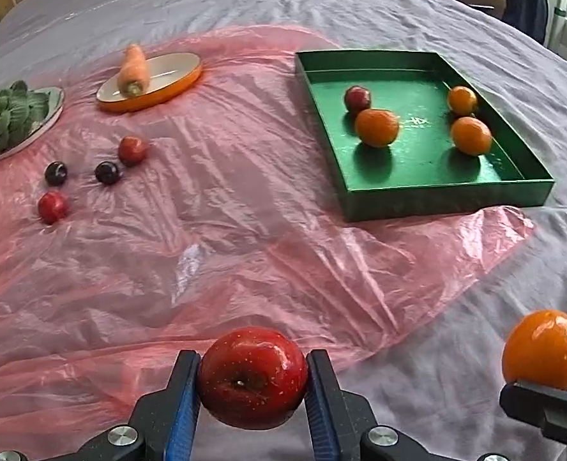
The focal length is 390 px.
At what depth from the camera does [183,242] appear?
12.63 inches

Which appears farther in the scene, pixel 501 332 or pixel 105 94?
pixel 105 94

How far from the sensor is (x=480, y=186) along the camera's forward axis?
0.314 m

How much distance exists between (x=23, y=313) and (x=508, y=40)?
2.906 ft

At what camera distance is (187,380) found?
0.099 m

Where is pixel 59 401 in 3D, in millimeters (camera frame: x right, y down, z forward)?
(-160, 121, 228)

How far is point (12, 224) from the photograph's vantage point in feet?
1.169

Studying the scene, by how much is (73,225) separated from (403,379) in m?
0.324

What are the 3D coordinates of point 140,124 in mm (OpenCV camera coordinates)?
(-168, -130, 436)

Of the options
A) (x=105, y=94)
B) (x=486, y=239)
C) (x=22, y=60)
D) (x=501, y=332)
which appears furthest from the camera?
(x=22, y=60)

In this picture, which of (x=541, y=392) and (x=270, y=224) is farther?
(x=270, y=224)

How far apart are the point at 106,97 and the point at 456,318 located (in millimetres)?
543

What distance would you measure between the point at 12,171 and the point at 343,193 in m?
0.419

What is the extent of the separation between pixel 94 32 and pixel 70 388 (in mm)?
908

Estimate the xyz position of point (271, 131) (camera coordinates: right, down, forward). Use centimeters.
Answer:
(-1.2, -10.8, 41.5)

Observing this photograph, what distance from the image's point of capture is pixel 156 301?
28.4 centimetres

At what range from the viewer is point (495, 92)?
480mm

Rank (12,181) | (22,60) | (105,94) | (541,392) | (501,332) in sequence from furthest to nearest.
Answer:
(22,60)
(105,94)
(12,181)
(501,332)
(541,392)

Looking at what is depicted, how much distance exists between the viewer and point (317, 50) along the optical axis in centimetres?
55.4

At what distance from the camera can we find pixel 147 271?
30.4 cm

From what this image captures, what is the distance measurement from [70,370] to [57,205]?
194mm

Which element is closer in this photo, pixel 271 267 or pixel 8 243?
pixel 271 267

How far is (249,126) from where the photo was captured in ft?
1.397
